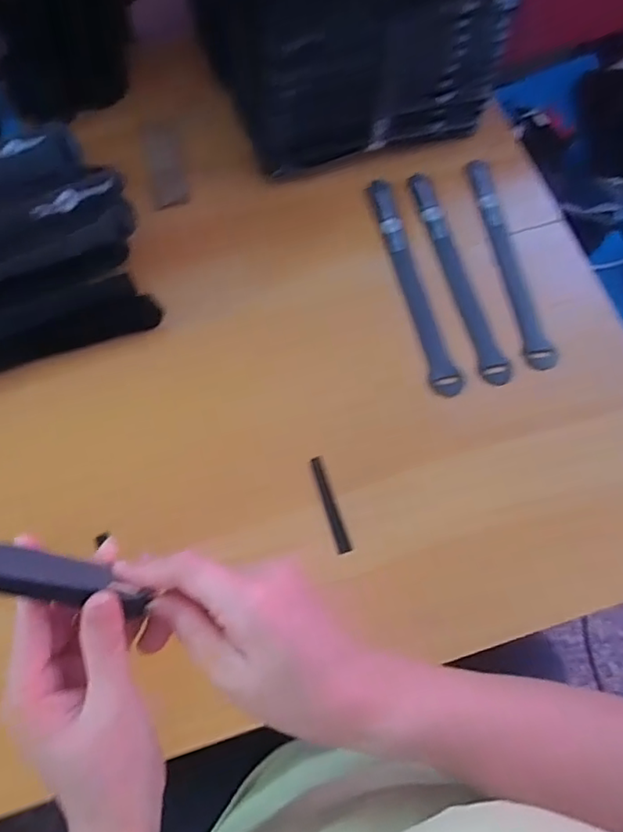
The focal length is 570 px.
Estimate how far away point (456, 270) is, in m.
0.464
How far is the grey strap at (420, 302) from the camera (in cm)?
46.1
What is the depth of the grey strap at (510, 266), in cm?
47.2
